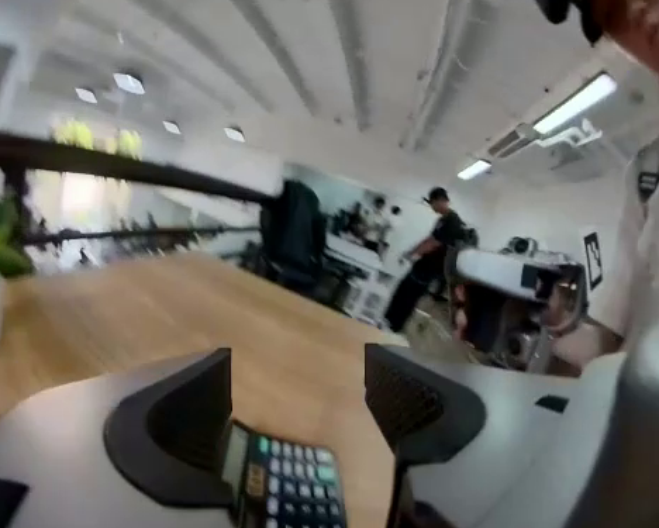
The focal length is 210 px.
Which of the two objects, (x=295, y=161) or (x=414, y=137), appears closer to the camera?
(x=414, y=137)

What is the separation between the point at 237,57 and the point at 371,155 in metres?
4.183

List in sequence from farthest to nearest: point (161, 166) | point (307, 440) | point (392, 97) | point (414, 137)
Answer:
point (414, 137)
point (392, 97)
point (161, 166)
point (307, 440)

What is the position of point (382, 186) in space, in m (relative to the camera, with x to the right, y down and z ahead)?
(1.499, -2.122, 5.658)

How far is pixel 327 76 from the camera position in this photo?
11.598ft

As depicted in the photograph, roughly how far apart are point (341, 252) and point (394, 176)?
181.98 inches

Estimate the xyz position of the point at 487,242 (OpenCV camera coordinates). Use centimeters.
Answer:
(427.1, -49.8, 515.6)

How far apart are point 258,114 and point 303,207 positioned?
20.809 ft

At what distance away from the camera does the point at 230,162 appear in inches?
226.00

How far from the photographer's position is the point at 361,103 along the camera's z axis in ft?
13.376

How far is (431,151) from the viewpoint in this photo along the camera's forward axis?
16.608ft

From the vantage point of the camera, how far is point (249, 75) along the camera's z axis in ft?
12.589

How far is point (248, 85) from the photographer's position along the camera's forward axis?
4.200m

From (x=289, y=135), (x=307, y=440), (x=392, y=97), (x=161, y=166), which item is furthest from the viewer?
(x=289, y=135)

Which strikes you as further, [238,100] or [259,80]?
[238,100]

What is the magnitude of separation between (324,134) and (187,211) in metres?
5.061

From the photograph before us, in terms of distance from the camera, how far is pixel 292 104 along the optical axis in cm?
511.6

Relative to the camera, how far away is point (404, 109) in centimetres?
379.7

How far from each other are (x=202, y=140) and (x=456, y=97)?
23.123ft

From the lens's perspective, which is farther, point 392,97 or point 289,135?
point 289,135

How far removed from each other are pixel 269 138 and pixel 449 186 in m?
5.351

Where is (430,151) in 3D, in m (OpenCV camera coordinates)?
(2.765, -2.937, 5.075)

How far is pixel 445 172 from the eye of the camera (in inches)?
199.62
